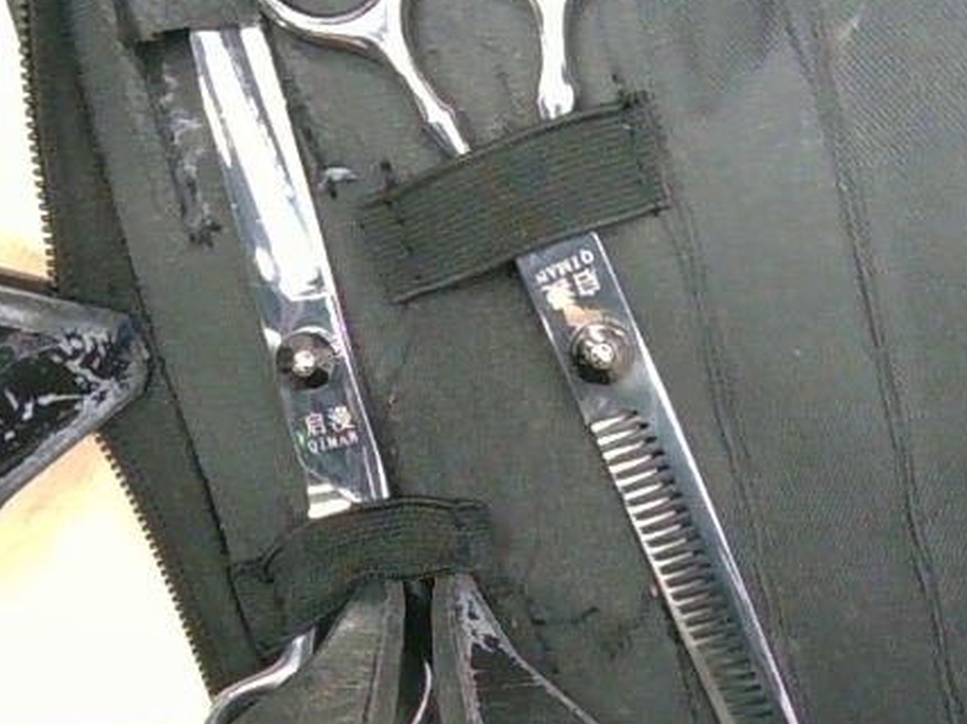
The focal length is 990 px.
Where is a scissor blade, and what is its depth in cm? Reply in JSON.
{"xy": [583, 306], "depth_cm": 13.5}
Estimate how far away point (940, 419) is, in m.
0.128
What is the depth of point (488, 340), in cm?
14.2
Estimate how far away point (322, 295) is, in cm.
14.2
